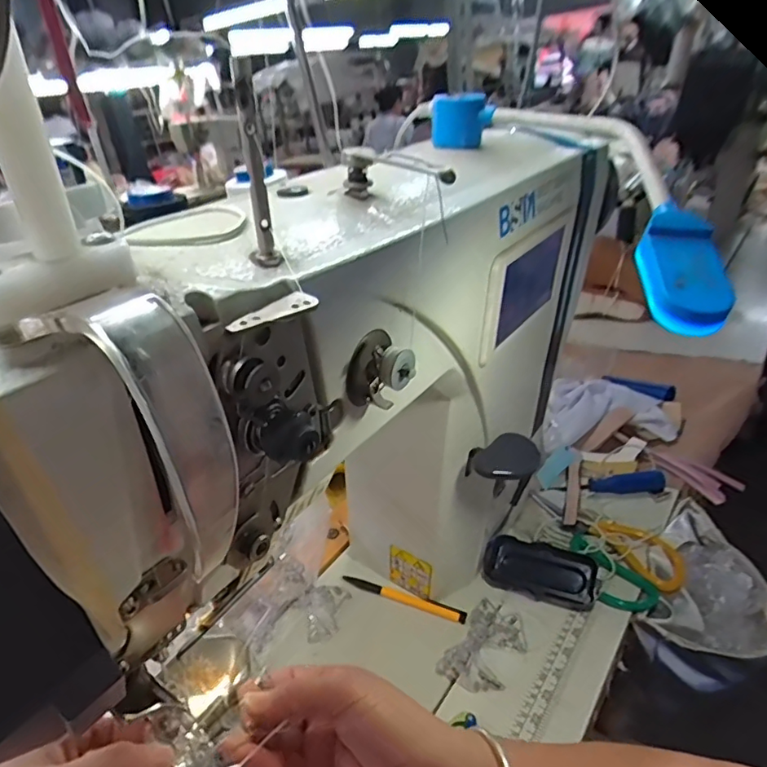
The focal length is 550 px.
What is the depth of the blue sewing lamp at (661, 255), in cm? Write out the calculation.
Edges: (436, 96), (723, 327)
Actual span: about 19.8 cm
Apparent span = sqrt((723 - 436)^2 + (327 - 96)^2) = 368 px
Depth = focal length * actual span / apparent span = 550 * 19.8 / 368 = 29.6 cm
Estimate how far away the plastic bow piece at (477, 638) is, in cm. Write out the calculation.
Edges: (516, 613), (467, 690)
Actual span: about 8.7 cm
Apparent span = sqrt((516 - 467)^2 + (690 - 613)^2) = 91 px
Depth = focal length * actual span / apparent span = 550 * 8.7 / 91 = 52.6 cm
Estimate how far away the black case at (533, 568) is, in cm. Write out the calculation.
Edges: (483, 555), (596, 587)
Actual span: about 12.6 cm
Apparent span = sqrt((596 - 483)^2 + (587 - 555)^2) = 117 px
Depth = focal length * actual span / apparent span = 550 * 12.6 / 117 = 59.2 cm
